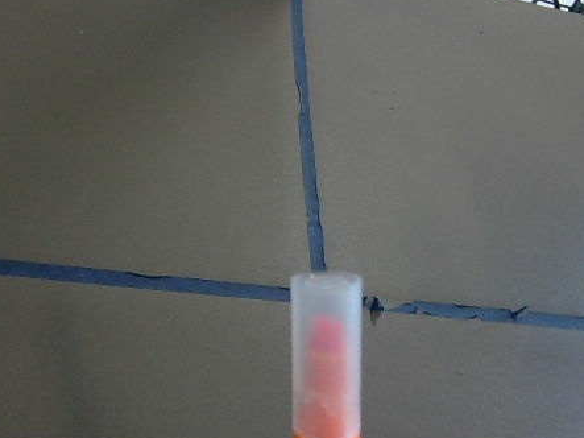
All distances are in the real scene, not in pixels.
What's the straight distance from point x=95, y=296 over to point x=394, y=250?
That's roughly 0.189 m.
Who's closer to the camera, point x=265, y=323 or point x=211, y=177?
I'd say point x=265, y=323.
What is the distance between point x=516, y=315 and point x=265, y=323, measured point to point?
Roughly 0.163 m.
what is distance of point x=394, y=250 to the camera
Looks like 0.401 m.
